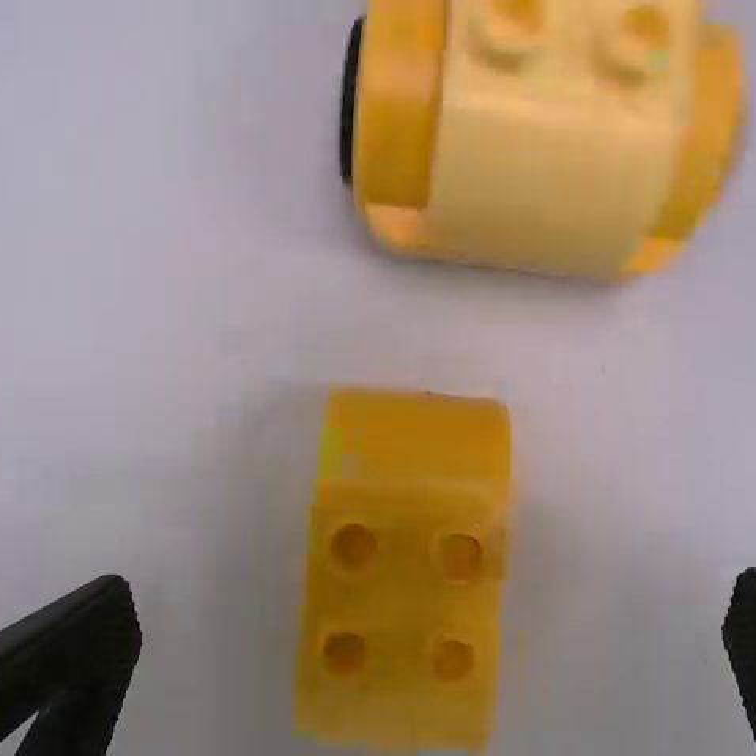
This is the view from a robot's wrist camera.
**Question:** After swapping the small yellow block at (397, 644) with the yellow curved block at (569, 148), is the yellow curved block at (569, 148) on the right or left side of the small yellow block at (397, 644), as seen by the camera?
**Answer:** Left

**Question:** Would moving the small yellow block at (397, 644) leftward in the camera view bring it horizontally closer to the yellow curved block at (569, 148)?
**Answer:** No

